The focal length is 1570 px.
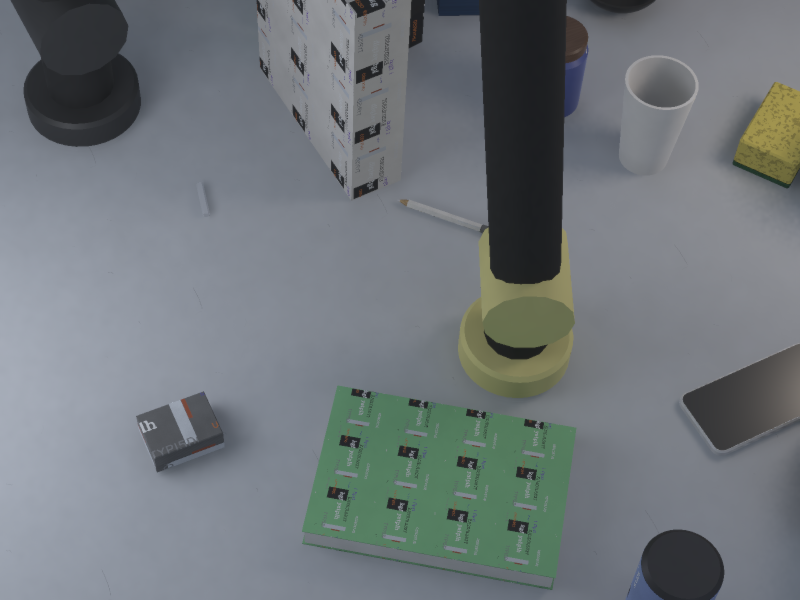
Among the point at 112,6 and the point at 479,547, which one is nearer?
the point at 479,547

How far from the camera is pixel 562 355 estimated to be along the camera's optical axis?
145.2 centimetres

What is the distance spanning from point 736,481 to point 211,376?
1.616 feet

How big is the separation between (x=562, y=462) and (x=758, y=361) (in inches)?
9.12

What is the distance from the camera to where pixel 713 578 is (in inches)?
48.54

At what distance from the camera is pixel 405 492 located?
137.5 centimetres

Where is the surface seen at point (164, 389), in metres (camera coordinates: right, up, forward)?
(-0.219, -0.083, 1.456)

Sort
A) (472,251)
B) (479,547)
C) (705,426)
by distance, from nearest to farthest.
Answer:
(479,547), (705,426), (472,251)

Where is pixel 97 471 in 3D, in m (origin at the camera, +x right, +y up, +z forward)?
(-0.271, -0.154, 1.404)

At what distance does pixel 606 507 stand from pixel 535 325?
0.178m

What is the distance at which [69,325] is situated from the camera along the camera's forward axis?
58.75 inches

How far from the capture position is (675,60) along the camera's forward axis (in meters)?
1.564

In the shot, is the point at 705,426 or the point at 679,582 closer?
the point at 679,582

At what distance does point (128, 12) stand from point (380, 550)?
712 millimetres

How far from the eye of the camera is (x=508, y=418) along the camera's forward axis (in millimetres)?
1423

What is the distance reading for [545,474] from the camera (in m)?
1.391

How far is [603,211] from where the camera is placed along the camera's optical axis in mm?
1596
